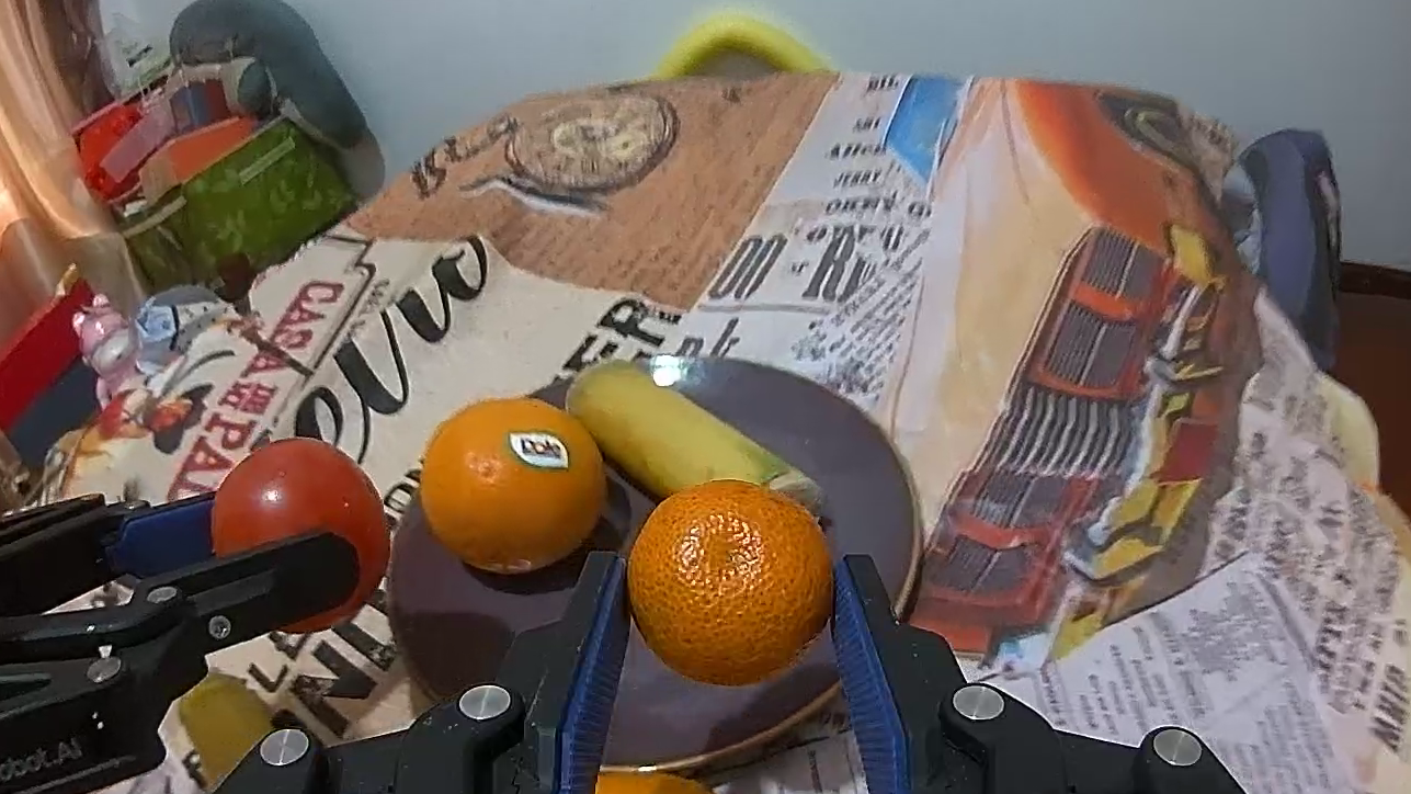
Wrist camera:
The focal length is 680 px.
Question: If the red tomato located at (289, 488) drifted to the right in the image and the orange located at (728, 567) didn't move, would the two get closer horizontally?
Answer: yes

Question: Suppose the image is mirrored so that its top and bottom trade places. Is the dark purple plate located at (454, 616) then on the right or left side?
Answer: left

